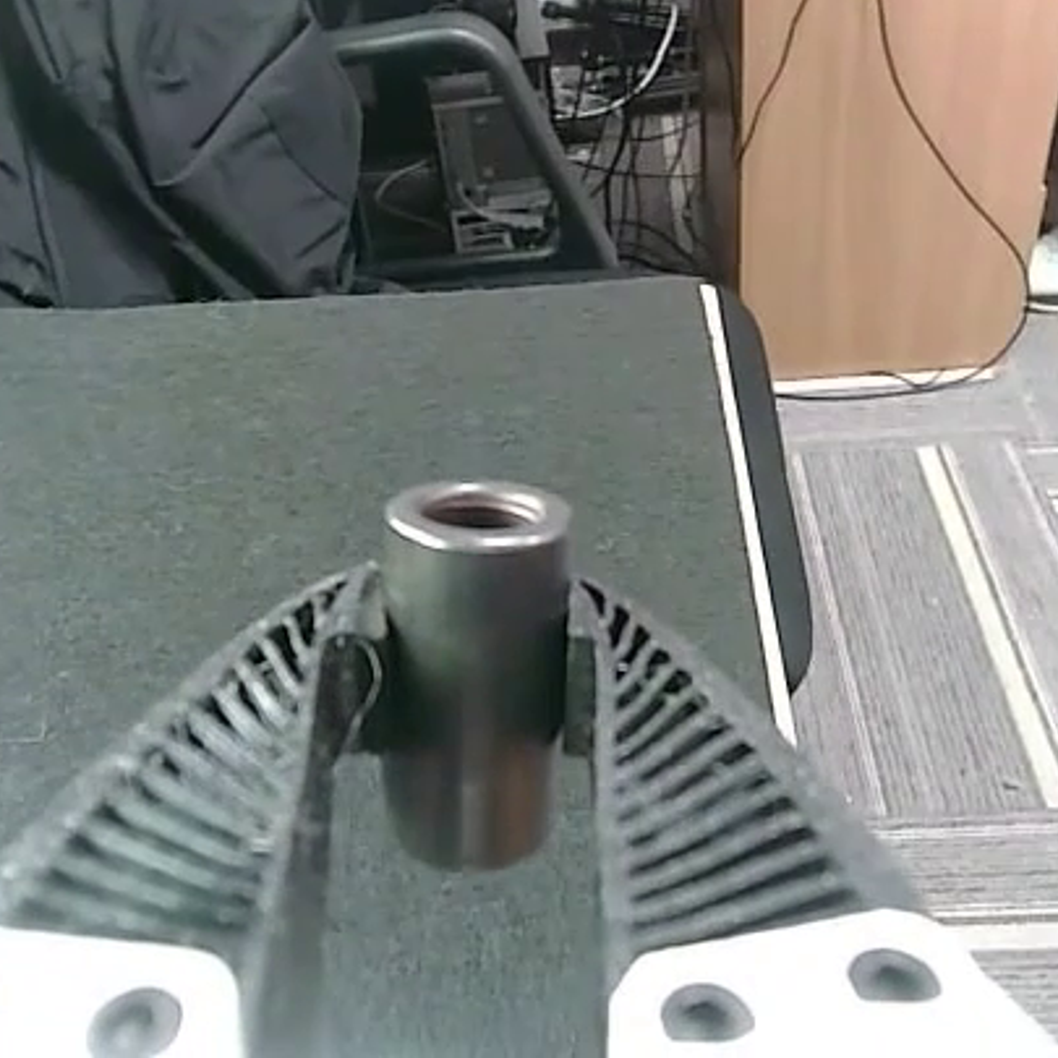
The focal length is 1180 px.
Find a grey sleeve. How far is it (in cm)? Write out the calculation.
Position in the image: (474, 680)
Opposite edges: (389, 668), (566, 684)
Apparent size = sqrt((566 - 389)^2 + (684 - 668)^2) = 178 px
True size: about 1.9 cm
Distance from the camera = focal length * true size / apparent size = 1180 * 1.9 / 178 = 12.6 cm
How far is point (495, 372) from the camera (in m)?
0.32
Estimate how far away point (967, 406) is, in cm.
115.3
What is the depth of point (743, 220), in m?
1.10
